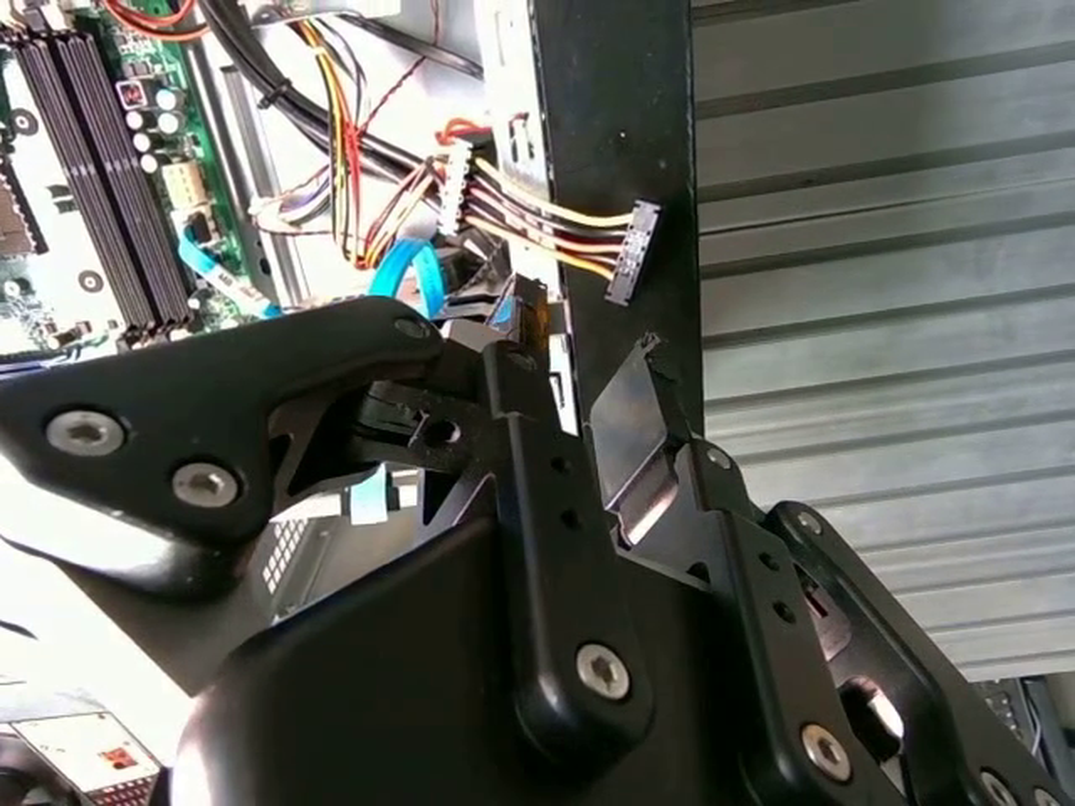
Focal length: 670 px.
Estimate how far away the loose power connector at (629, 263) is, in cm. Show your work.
Real size: about 2.5 cm
Opposite edges: (617, 302), (650, 201)
Size in pixels = sqrt((650 - 617)^2 + (302 - 201)^2) = 106 px
Distance from the camera = focal length * real size / size in pixels = 670 * 2.5 / 106 = 15.8 cm
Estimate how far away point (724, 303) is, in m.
0.365
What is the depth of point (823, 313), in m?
0.368
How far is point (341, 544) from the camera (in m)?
0.306
